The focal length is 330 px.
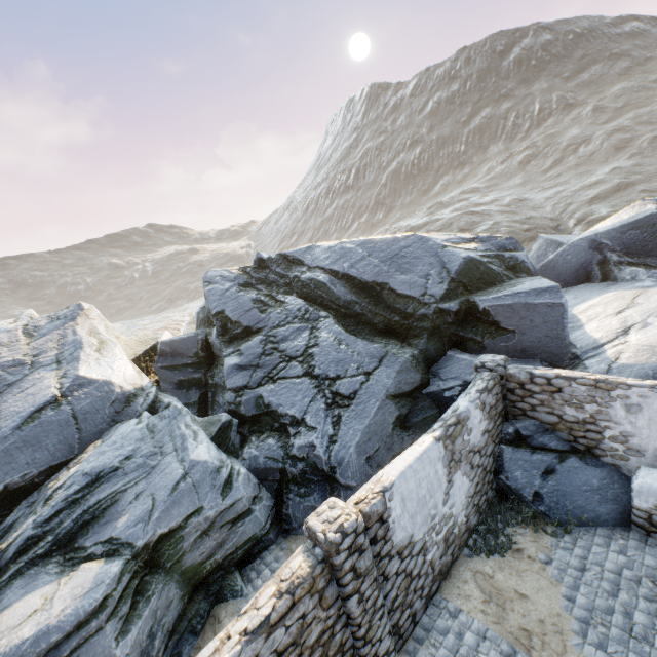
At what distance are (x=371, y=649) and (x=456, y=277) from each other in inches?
401

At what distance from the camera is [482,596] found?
20.8 ft

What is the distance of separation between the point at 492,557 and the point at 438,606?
157cm

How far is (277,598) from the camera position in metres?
4.19

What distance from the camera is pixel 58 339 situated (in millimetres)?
13312

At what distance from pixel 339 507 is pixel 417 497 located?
183cm

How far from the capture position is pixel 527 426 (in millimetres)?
8227

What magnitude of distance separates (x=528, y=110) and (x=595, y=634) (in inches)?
3151

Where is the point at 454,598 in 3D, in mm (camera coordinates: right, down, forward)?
(2463, 5298, 6434)

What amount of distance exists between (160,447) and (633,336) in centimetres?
1346

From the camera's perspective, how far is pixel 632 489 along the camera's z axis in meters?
6.64

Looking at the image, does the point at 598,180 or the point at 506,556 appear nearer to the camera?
the point at 506,556

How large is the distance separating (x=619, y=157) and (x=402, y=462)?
5094cm

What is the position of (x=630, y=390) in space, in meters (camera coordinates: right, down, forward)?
(6.23, 1.28, 6.77)

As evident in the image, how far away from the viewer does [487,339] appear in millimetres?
10469

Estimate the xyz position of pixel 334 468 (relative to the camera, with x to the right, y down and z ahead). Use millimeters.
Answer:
(145, 3596, 8430)

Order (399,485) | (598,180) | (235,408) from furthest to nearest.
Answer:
(598,180) → (235,408) → (399,485)

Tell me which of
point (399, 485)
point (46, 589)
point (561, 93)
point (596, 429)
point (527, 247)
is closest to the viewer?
point (399, 485)

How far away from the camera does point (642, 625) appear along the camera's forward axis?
5410 millimetres

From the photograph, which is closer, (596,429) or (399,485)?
(399,485)

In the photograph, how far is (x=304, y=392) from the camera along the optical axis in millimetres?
9656

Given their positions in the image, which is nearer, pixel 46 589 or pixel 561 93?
pixel 46 589

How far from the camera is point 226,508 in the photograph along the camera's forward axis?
769 centimetres
